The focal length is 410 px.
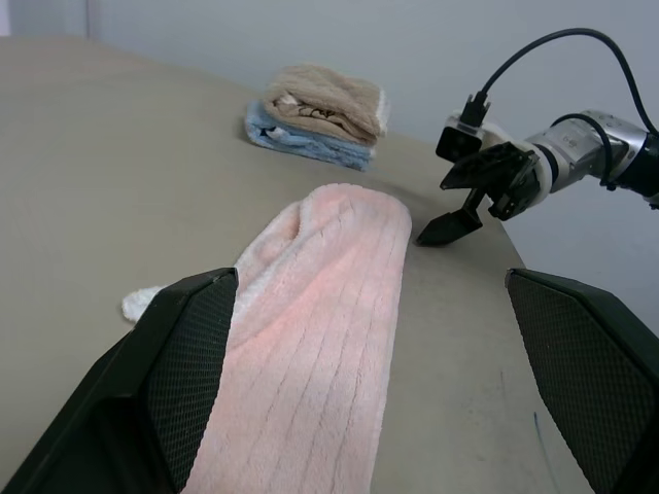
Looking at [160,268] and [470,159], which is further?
[470,159]

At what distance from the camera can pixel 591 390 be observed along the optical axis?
7.0 centimetres

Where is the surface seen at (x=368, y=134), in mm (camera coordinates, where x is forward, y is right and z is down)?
(452, 40, -127)

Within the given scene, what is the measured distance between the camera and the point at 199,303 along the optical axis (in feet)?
0.255

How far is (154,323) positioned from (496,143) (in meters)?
0.365

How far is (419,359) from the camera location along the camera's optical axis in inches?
9.35

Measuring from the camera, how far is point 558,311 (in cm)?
8.0

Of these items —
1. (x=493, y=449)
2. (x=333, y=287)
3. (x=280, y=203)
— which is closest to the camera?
(x=493, y=449)

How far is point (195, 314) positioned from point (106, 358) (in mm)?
16

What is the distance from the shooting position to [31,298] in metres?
0.202

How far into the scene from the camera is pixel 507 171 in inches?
13.17

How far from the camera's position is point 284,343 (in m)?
0.217

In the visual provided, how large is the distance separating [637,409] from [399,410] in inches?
6.08

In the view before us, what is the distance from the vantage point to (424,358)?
0.239 meters

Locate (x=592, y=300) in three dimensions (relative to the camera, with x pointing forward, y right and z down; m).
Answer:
(0.074, 0.048, 0.010)

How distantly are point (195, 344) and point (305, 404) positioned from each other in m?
0.128

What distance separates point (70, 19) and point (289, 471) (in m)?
0.917

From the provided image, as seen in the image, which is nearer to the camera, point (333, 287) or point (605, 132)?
point (333, 287)

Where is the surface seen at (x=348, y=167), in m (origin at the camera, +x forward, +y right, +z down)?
(0.476, 0.019, -0.095)

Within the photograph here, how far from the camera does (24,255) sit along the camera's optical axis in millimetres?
225

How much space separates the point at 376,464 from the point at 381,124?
0.357m

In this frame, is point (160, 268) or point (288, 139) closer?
point (160, 268)

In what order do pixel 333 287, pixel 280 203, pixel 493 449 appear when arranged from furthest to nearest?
pixel 280 203 > pixel 333 287 > pixel 493 449
